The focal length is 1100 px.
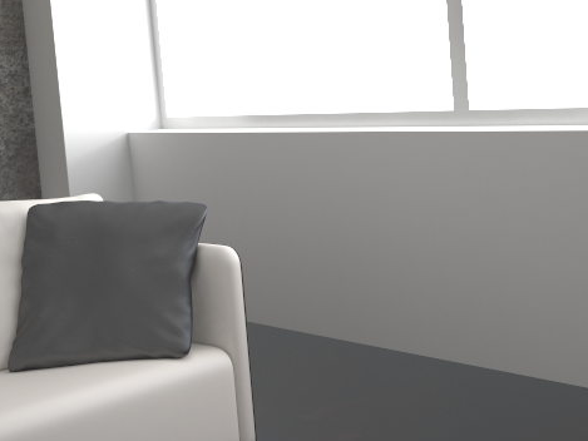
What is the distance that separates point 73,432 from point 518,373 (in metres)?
1.76

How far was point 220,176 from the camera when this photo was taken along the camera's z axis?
5094 mm

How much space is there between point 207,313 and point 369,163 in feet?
4.43

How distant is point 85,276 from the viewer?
317 centimetres

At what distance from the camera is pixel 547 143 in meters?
3.66

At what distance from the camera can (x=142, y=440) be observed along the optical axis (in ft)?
9.63

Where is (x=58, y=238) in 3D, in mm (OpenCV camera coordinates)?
(-673, 50, 3219)

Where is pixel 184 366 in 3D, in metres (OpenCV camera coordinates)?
(-0.29, 0.39, 3.04)

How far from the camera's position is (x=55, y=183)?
553cm

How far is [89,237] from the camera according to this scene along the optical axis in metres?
3.22

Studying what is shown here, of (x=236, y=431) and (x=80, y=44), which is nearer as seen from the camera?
(x=236, y=431)

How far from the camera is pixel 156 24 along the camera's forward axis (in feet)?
18.6

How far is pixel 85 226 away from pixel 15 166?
247 cm

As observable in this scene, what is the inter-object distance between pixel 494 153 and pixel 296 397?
1100mm

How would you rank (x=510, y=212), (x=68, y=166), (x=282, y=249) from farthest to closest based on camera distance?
(x=68, y=166)
(x=282, y=249)
(x=510, y=212)

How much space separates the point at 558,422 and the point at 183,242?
1.28 meters

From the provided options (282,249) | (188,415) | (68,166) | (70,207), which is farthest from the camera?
(68,166)

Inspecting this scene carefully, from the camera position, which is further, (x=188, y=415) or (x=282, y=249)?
(x=282, y=249)

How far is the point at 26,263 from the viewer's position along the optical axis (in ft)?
10.5

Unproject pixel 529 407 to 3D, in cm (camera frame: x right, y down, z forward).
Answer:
(76, 60, 356)

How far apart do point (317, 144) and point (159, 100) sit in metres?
1.46

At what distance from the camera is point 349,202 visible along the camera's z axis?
176 inches

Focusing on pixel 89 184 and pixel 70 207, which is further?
pixel 89 184
